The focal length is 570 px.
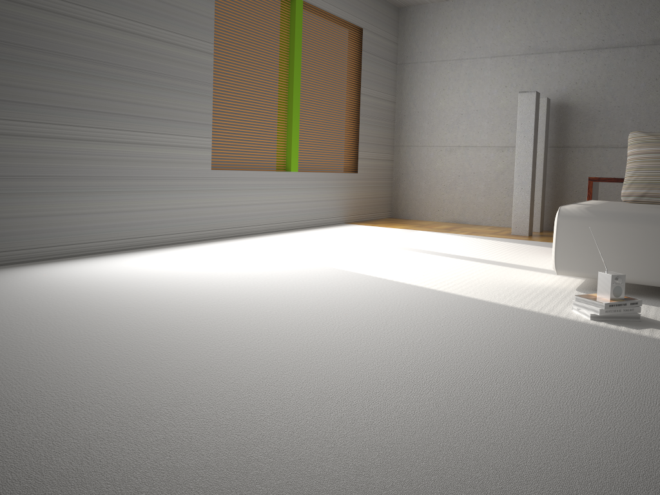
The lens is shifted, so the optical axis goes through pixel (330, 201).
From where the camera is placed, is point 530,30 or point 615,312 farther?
point 530,30

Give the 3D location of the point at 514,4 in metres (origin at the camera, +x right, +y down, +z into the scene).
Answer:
(2.46, -2.64, 7.60)

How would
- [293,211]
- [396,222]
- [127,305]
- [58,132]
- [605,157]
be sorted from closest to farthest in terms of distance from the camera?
[127,305] < [58,132] < [293,211] < [605,157] < [396,222]

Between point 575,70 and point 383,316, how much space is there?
5.72m

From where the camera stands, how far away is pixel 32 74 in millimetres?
3855

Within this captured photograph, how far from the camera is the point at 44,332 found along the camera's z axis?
92.6 inches

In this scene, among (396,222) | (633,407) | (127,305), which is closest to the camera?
(633,407)

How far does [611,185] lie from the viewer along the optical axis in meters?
7.04

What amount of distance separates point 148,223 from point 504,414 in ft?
12.2

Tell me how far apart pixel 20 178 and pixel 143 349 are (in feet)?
7.44

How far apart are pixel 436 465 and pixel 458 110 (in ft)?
23.3

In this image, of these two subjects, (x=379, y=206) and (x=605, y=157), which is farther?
(x=379, y=206)

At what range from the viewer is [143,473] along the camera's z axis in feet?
4.29

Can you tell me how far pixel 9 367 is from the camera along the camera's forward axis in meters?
1.95

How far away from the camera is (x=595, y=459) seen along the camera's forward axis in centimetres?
144

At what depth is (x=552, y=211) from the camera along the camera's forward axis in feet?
24.4

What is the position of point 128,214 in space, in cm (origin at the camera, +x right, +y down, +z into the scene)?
(-162, 10, 459)

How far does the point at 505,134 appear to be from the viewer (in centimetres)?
772

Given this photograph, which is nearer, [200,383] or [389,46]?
[200,383]

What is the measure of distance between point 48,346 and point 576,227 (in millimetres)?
2985

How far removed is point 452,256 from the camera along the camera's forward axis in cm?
485

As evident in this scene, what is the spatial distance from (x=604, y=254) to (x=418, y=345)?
69.0 inches

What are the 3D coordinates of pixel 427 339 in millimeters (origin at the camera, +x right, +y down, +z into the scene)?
(415, 587, 2421)
